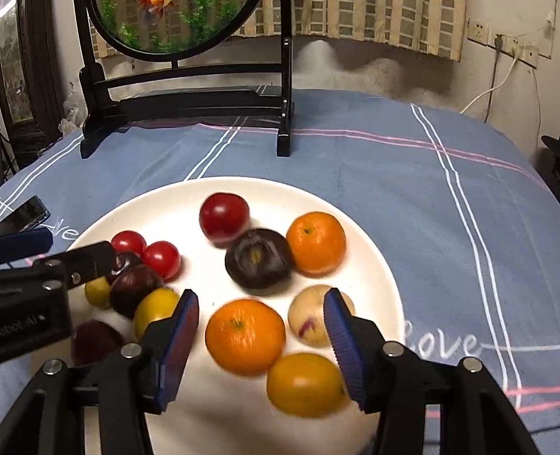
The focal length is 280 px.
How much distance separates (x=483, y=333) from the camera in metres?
0.160

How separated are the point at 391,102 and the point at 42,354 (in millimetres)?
595

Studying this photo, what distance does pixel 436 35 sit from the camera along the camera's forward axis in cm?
61.8

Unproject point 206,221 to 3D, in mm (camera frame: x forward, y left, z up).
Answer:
(209, 55, 4)

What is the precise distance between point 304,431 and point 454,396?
9.9 cm

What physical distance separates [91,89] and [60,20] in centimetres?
121.1

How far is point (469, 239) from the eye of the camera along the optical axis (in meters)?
0.226

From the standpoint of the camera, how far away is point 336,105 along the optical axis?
457 millimetres

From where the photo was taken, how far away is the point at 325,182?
302mm

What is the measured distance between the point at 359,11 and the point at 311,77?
1.044ft

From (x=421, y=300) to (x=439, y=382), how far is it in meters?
0.136

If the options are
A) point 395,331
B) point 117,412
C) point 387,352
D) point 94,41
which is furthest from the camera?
point 94,41

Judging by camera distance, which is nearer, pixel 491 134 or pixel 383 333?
pixel 383 333

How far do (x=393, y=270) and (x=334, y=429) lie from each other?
0.131 meters

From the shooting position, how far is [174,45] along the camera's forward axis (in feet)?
1.093

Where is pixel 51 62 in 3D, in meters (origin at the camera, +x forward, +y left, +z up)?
(0.904, 1.161, 0.854)

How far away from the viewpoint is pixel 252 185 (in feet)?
0.809

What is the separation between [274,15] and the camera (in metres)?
0.696

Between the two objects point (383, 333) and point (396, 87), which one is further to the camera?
point (396, 87)

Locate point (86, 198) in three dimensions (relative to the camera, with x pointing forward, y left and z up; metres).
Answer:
(0.282, 0.232, 0.034)

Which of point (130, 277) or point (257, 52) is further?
point (257, 52)

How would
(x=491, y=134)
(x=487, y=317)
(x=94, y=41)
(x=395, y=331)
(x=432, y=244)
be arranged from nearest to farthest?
(x=395, y=331) → (x=487, y=317) → (x=432, y=244) → (x=491, y=134) → (x=94, y=41)

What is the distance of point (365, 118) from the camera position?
412 millimetres
